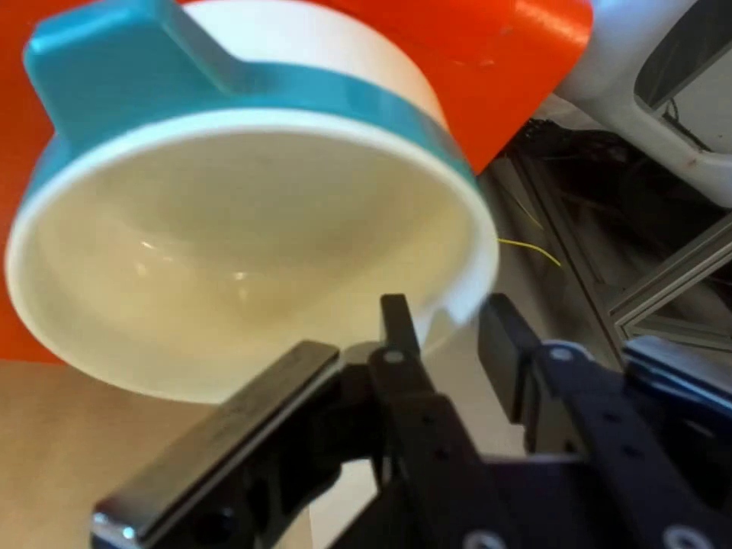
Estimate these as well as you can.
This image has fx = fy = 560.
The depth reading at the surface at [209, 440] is 9.7 centimeters.
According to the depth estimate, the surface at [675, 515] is 7.4 centimeters from the camera.
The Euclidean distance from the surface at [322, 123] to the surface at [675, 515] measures 8.7 centimeters.
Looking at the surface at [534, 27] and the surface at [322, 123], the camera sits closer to the surface at [322, 123].
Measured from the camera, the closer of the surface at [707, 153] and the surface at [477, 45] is the surface at [477, 45].
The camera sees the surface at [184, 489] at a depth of 8.4 centimeters.
